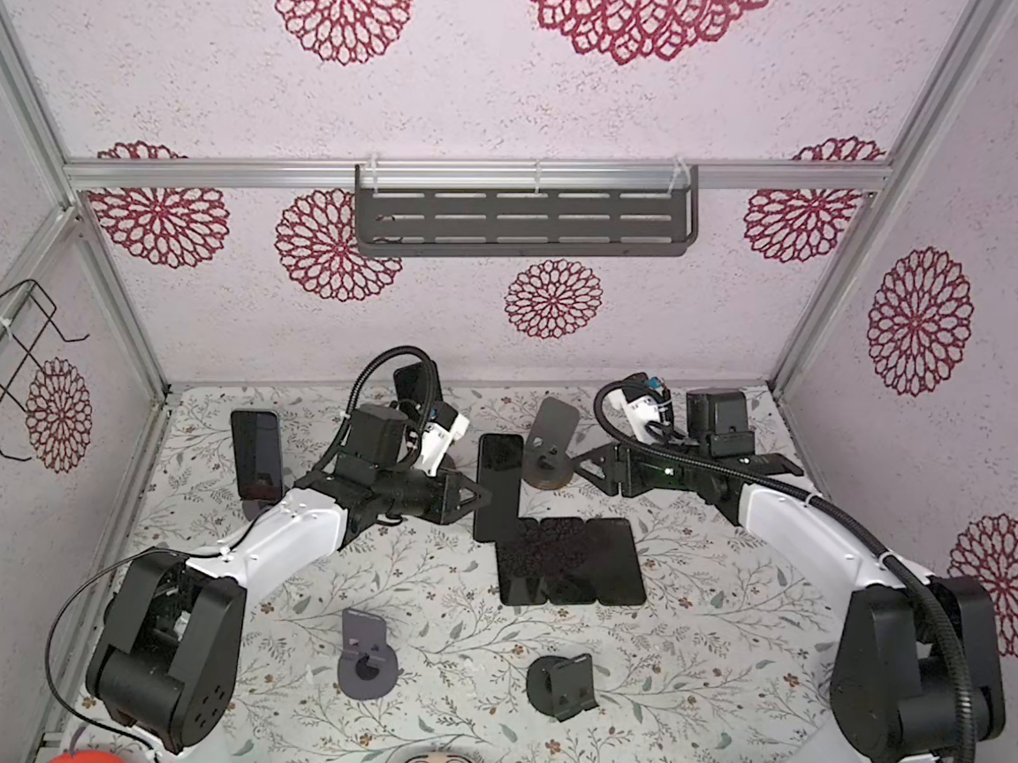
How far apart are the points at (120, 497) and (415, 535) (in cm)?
53.0
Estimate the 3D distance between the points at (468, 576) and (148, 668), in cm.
57.1
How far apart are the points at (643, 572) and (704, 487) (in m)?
0.33
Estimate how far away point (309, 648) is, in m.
0.92
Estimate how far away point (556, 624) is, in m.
0.94
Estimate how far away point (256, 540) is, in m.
0.56
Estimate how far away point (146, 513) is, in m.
1.07
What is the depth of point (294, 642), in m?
0.92
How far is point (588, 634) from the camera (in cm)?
93.2
